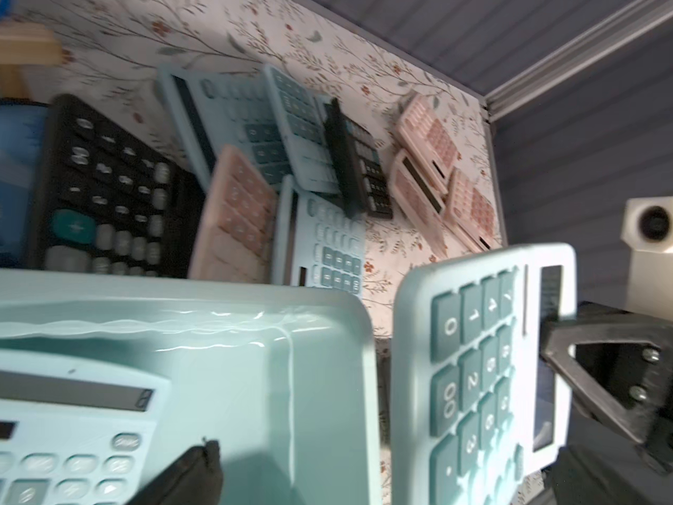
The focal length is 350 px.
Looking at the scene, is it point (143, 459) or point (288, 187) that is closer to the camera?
point (143, 459)

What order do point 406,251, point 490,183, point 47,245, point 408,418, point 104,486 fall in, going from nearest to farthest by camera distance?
1. point 408,418
2. point 47,245
3. point 104,486
4. point 406,251
5. point 490,183

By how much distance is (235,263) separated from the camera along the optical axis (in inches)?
11.90

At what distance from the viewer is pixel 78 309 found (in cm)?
18.4

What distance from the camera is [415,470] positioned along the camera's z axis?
0.091m

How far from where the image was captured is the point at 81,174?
9.94 inches

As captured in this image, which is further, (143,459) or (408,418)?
(143,459)

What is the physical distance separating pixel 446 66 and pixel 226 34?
1.393 ft

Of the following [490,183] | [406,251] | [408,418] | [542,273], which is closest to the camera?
[408,418]

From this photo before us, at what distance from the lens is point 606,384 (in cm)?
17.7

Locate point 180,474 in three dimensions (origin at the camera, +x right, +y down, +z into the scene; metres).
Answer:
(-0.036, 0.049, 0.088)

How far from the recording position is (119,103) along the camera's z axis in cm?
34.6

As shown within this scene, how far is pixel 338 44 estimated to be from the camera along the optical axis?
516 mm

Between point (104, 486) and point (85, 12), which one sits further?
point (85, 12)

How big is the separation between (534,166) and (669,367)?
0.614 metres

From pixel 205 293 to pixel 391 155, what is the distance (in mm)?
391

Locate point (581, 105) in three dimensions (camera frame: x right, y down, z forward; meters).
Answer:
(0.458, -0.257, 0.614)

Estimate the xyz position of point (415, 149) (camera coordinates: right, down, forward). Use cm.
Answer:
(11.5, -13.7, 49.8)

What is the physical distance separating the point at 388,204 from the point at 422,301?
39.1 cm

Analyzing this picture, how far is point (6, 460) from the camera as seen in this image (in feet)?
0.788

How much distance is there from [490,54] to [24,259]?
2.336ft

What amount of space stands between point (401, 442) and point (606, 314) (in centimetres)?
15.1

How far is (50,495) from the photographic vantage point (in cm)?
24.8
